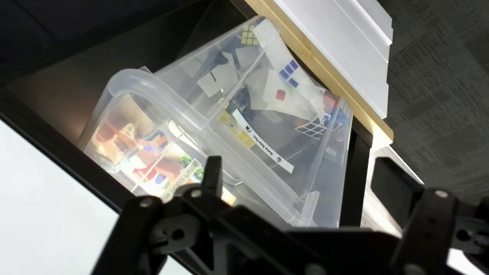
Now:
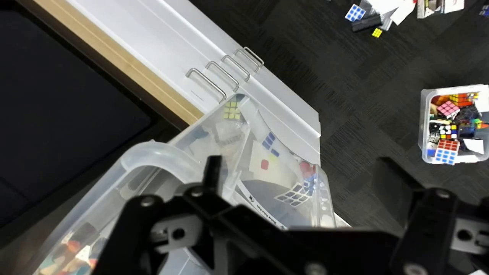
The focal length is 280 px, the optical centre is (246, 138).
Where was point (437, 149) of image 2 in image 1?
out of view
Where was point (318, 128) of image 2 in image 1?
[390, 35]
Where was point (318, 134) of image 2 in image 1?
[389, 42]
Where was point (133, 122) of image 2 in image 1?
out of view
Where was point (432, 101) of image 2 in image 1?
out of view
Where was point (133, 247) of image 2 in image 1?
on the gripper
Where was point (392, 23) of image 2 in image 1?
out of view
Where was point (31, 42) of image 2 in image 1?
out of view
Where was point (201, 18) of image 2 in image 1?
out of view
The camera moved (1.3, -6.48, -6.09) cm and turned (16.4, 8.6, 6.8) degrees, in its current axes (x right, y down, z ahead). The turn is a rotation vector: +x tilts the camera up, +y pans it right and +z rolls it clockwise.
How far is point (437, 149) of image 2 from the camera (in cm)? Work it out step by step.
In image 1: out of view, so can't triangulate
Estimated depth ≈ 125.0 cm
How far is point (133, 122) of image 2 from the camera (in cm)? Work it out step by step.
In image 1: out of view, so can't triangulate
Estimated depth ≈ 50.6 cm
